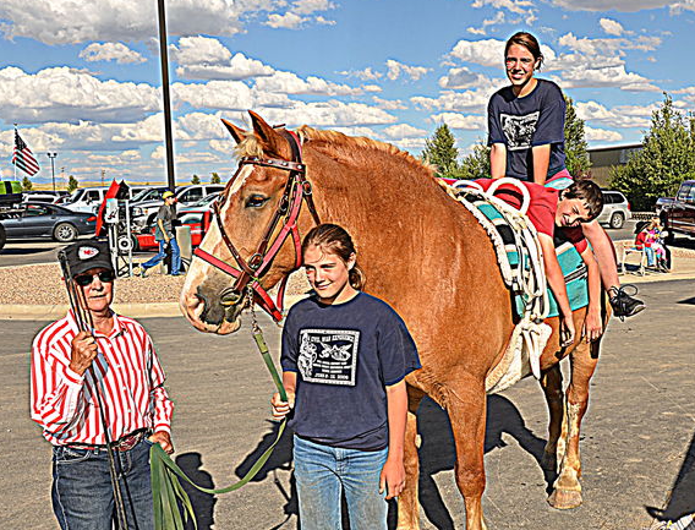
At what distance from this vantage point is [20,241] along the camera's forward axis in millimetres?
28676

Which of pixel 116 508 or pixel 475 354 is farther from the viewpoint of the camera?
pixel 475 354

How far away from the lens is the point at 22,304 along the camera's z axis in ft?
44.4

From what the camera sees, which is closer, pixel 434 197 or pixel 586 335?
pixel 434 197

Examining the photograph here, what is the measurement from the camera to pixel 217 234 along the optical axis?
3.27 m

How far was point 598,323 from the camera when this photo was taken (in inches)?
191

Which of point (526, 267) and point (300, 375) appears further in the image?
point (526, 267)

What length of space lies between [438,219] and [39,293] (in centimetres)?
1309

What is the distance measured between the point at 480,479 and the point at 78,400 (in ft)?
7.13

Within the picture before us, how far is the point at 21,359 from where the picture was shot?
30.9 feet

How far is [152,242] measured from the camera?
23.1 m

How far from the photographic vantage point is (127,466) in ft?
10.5

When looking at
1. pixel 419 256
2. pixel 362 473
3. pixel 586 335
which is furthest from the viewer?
pixel 586 335

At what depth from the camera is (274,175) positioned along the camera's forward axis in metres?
3.28

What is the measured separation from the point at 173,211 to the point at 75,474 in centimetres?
1431

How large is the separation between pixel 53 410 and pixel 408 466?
2.20m

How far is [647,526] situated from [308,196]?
3166 mm

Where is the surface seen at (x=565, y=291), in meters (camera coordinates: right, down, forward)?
(1.39, 0.17, 4.48)

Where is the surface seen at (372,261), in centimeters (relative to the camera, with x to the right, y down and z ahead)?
(13, -2, 352)

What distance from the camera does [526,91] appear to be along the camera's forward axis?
16.2 feet

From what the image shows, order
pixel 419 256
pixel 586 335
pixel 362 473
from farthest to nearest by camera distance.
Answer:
pixel 586 335 → pixel 419 256 → pixel 362 473

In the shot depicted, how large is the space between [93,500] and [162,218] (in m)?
14.1

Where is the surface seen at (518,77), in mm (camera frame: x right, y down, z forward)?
(1178, -1292, 4874)
